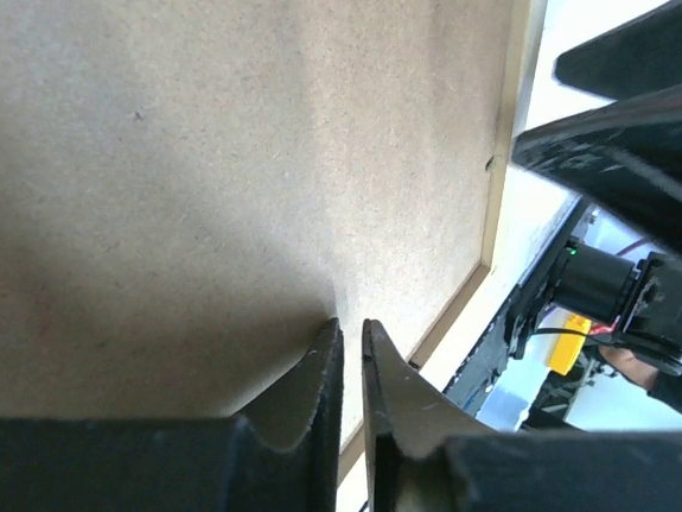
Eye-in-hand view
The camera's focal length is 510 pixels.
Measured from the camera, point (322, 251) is 0.131 m away.
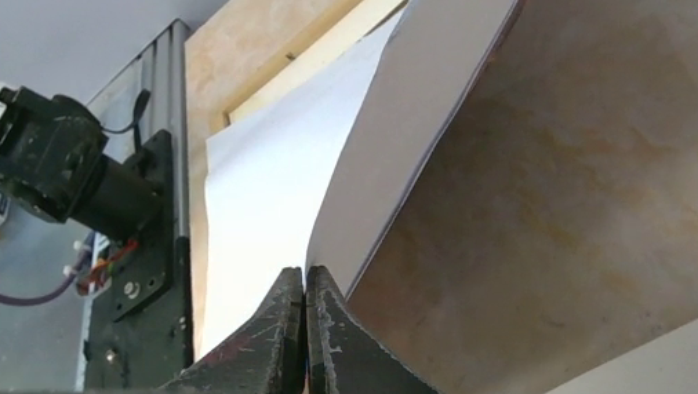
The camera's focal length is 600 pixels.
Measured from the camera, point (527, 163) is 0.315 m away.
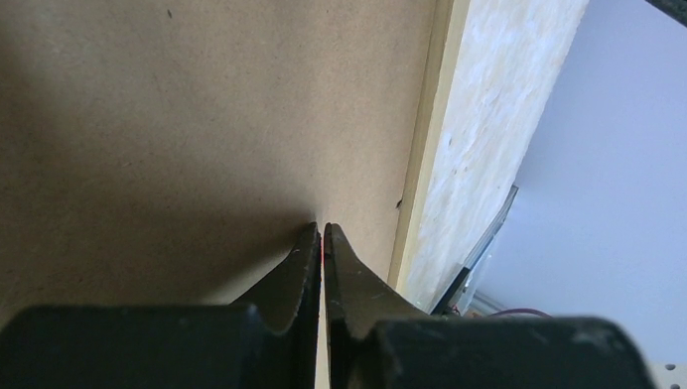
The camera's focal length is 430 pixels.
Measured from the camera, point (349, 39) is 0.129 m away.
